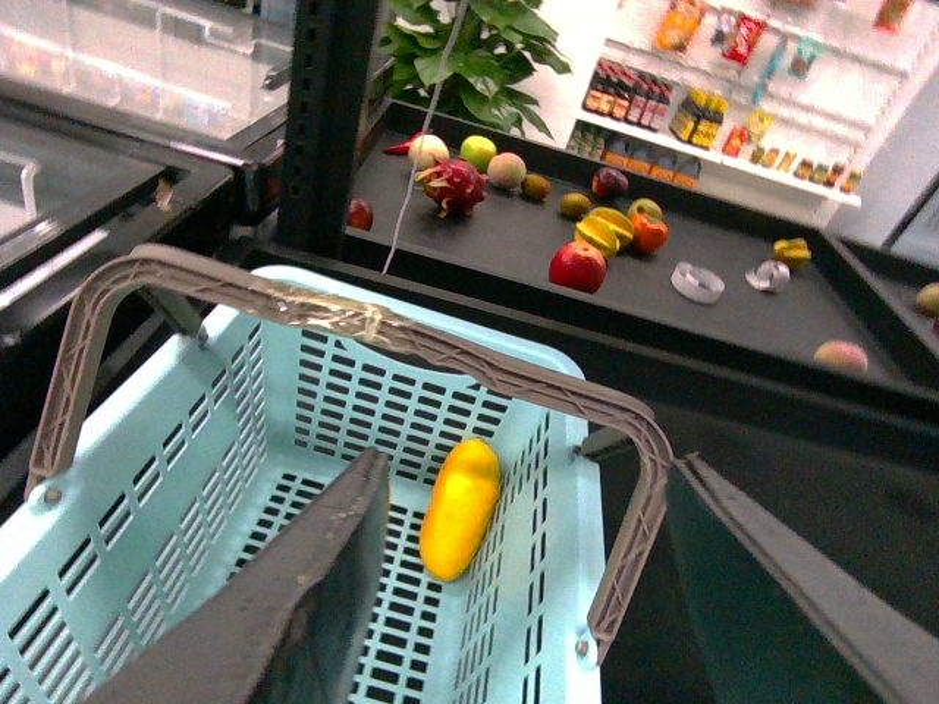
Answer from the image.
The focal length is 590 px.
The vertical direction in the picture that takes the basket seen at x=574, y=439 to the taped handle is up.
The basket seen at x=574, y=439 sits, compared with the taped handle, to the right in the photo.
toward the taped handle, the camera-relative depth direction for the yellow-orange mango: closer
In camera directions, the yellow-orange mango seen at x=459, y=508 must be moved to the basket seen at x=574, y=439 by 8.4 centimeters right, 6.7 centimeters up and 6.8 centimeters back.
